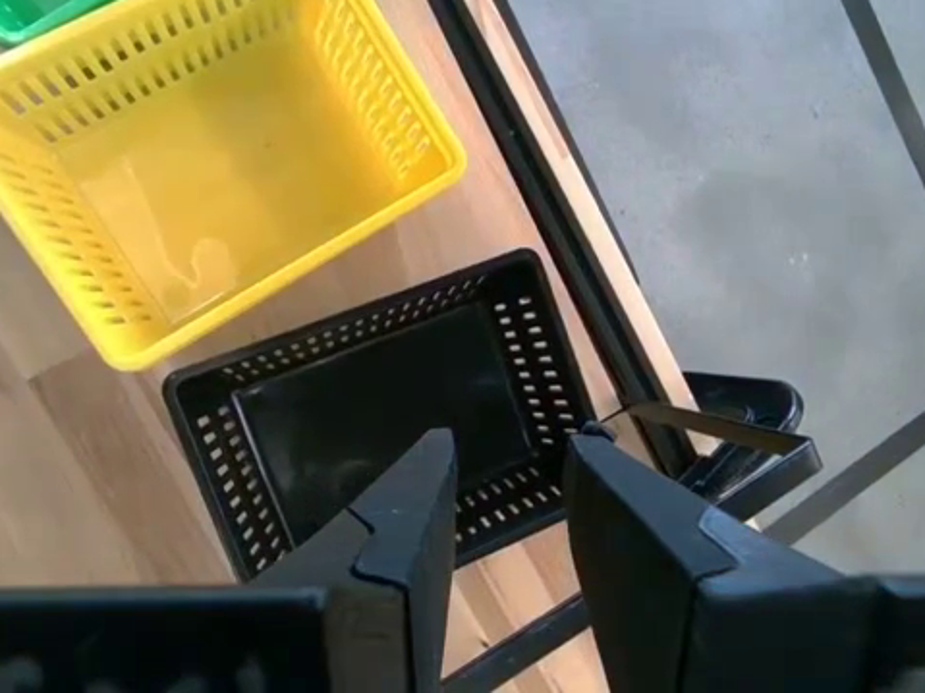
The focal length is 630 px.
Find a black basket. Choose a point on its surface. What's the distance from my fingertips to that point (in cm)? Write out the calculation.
Where the fingertips would meet: pixel (515, 455), depth ≈ 10.9 cm
Black basket: pixel (300, 412), depth ≈ 30.3 cm
Forward = object depth - fingertip depth = 30.3 - 10.9 = 19.4 cm
Right of the fingertips ≈ -8.5 cm
Down from the fingertips ≈ 1.2 cm
Distance = sqrt(forward^2 + right^2 + down^2) = sqrt(19.4^2 + (-8.5)^2 + 1.2^2) = 21.2 cm
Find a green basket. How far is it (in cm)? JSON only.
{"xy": [12, 26], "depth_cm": 24.6}
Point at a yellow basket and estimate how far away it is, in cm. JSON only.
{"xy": [201, 136], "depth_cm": 28.9}
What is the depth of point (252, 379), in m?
0.286
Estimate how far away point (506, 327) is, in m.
0.304
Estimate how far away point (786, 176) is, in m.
1.415
